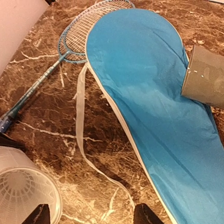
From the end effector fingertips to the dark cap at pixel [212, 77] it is 24 cm.
